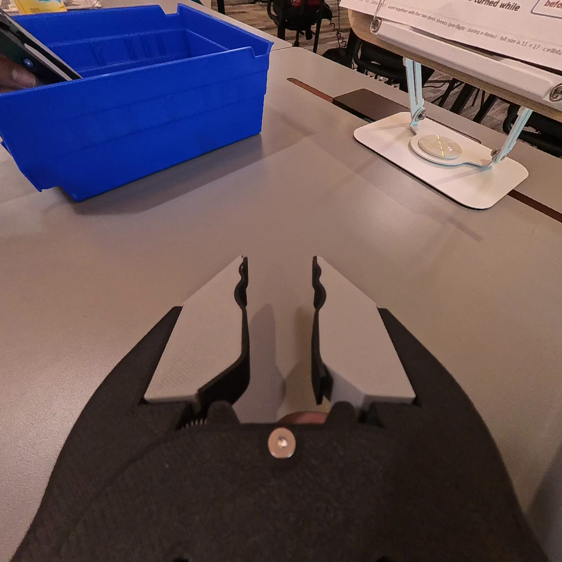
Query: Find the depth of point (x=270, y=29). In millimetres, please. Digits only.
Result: 3413
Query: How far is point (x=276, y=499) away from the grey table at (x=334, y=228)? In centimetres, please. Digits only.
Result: 25.0
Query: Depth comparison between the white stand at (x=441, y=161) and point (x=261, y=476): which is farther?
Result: white stand at (x=441, y=161)
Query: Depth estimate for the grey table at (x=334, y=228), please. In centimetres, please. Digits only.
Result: 26.4
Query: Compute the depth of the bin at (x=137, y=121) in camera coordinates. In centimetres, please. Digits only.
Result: 23.8
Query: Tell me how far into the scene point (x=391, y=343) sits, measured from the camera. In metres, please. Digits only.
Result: 0.078
